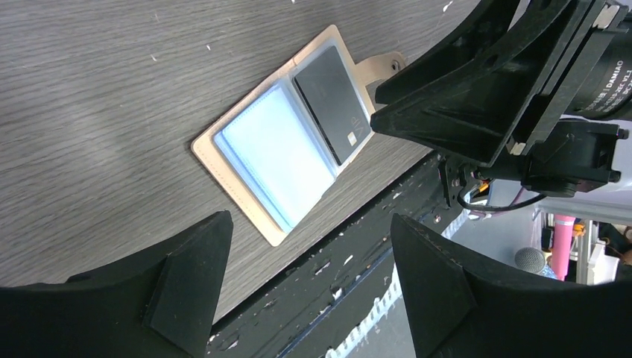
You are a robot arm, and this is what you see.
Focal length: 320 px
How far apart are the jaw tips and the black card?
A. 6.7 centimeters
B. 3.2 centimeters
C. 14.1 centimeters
C. 14.1 centimeters
